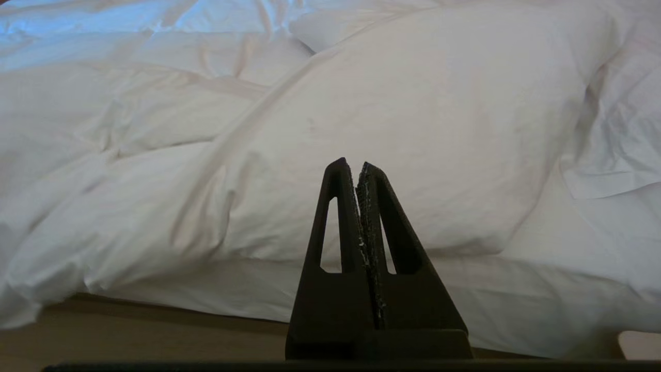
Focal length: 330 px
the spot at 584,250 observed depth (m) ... 0.38
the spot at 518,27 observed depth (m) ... 0.39
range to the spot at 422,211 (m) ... 0.33
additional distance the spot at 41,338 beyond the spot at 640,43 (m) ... 0.43
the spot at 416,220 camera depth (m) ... 0.33
